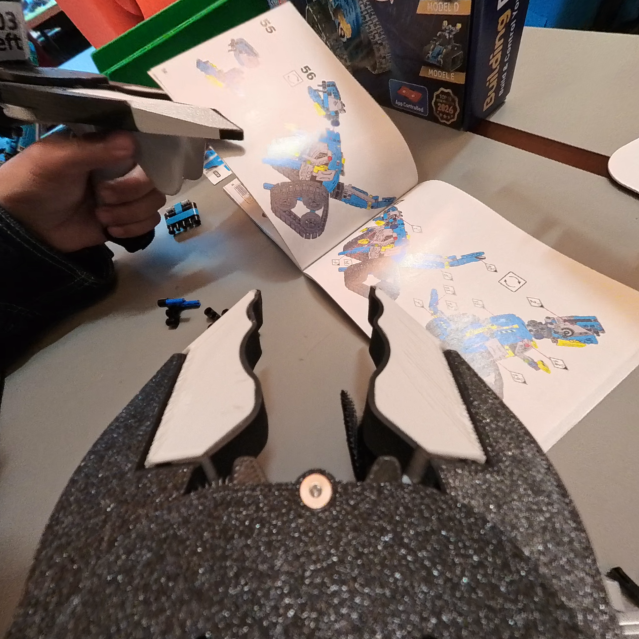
Where along the depth axis is the spot at [364, 110], counting from the camera? About 0.212 m.
Compute the depth of the open instruction booklet @ [486, 275] in camera coordinates. About 0.175 m.
Please verify whether the lens is less than 0.2 m from the grey table @ [101, 362]. No.
If I'm looking through this camera, how far away is the spot at [239, 262]? About 0.255 m.
Is the spot at [532, 305] more in the foreground than the spot at [223, 47]? Yes.
Given the spot at [515, 421] and the spot at [5, 73], return the one closer to the camera. The spot at [515, 421].
At what distance from the camera does the spot at [196, 430] appear? About 0.067 m.
Not the pixel distance, the real one: how far is the grey table @ [101, 362] from the open instruction booklet @ [486, 275]? About 0.316 m.
